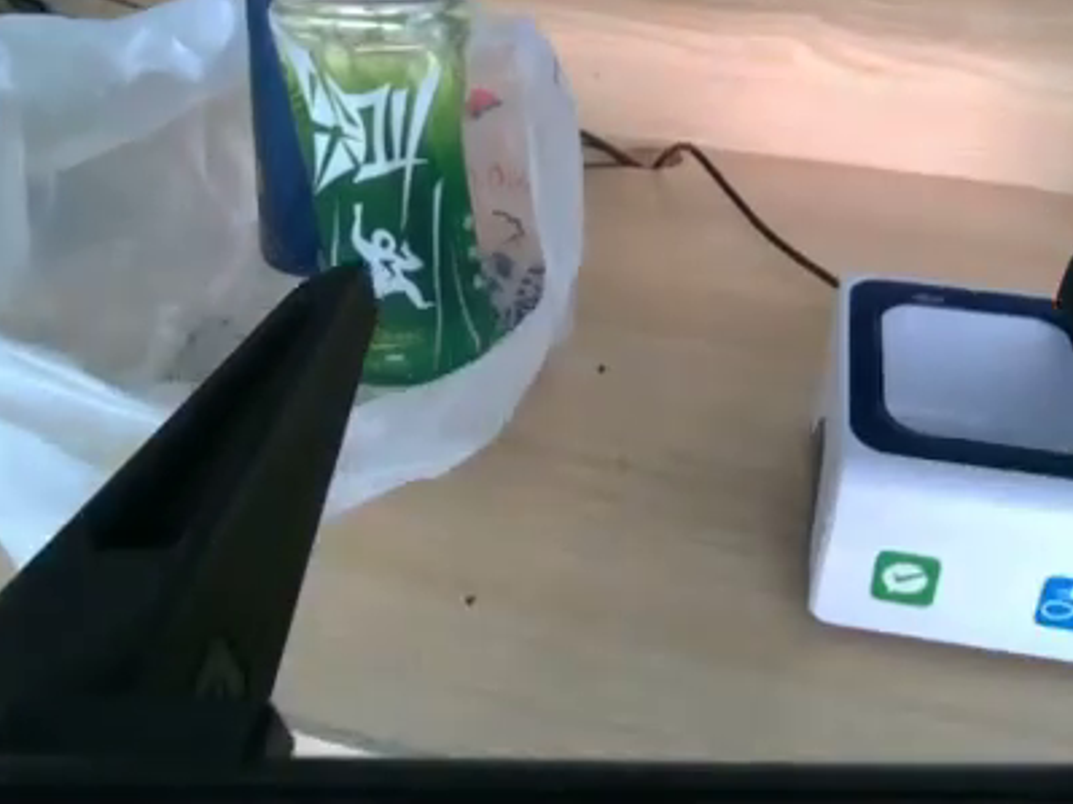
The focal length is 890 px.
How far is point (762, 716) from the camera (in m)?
0.245
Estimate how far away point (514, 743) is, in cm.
23.3
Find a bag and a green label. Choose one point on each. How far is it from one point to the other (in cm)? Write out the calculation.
Bag: pixel (33, 256), depth ≈ 32.7 cm
Green label: pixel (375, 95), depth ≈ 27.4 cm
Gap across the image ≈ 15.3 cm
Depth gap = 32.7 − 27.4 = 5.3 cm
Total distance = √(gap across the image² + depth gap²) = √(15.3² + 5.3²) = 16.2 cm
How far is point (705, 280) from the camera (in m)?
0.475
